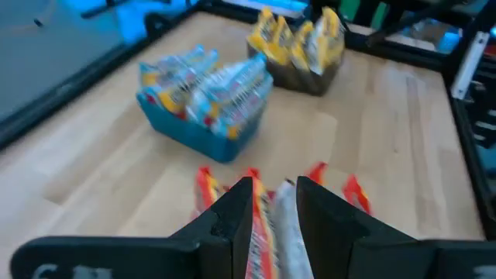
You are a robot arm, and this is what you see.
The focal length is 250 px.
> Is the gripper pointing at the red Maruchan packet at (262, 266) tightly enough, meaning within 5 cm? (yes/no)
No
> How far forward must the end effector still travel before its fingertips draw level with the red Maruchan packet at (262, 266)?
7.3 cm
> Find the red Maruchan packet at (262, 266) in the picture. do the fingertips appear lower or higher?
Higher
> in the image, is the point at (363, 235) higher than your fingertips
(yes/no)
No
